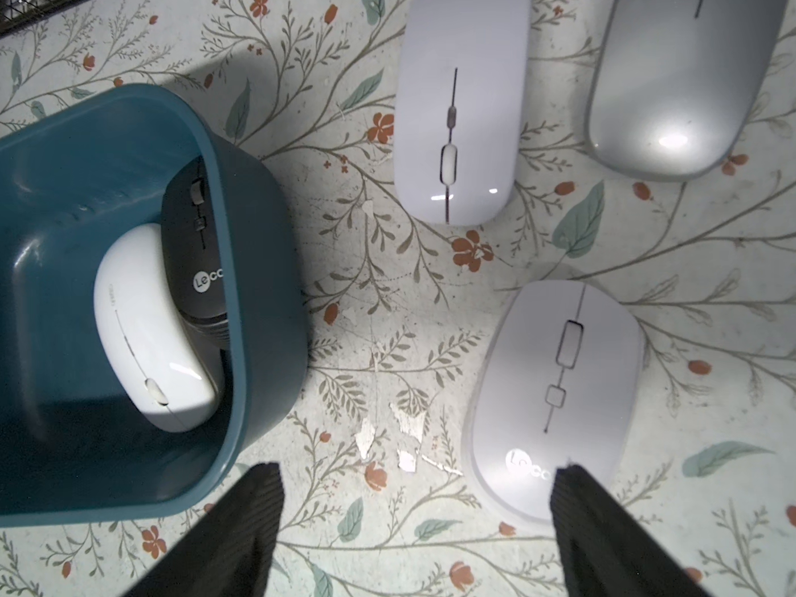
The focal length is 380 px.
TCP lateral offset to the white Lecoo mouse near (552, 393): Right 5 centimetres
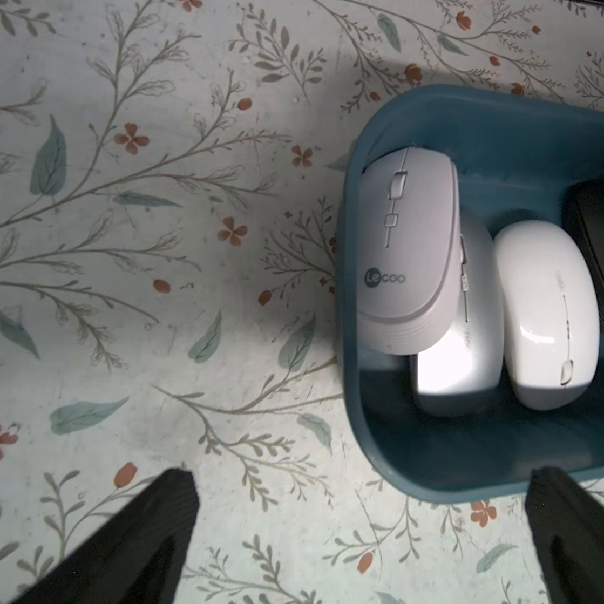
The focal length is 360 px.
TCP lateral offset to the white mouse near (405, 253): Right 2 centimetres
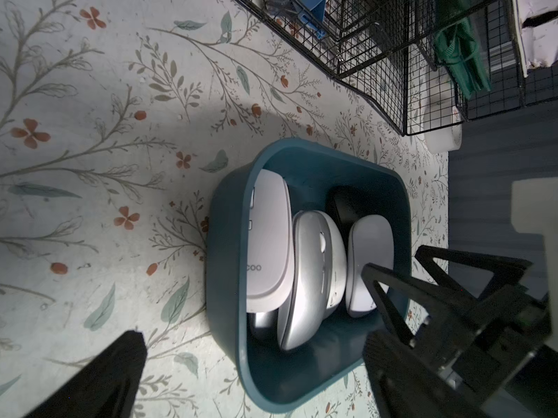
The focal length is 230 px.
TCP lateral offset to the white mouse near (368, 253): Right 12 centimetres
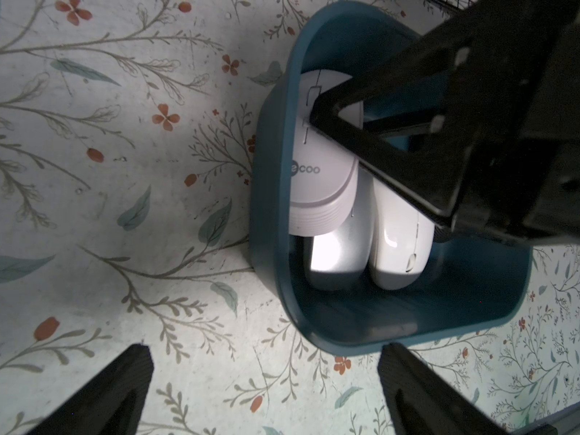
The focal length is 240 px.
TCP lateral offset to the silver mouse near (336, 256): Right 5 centimetres
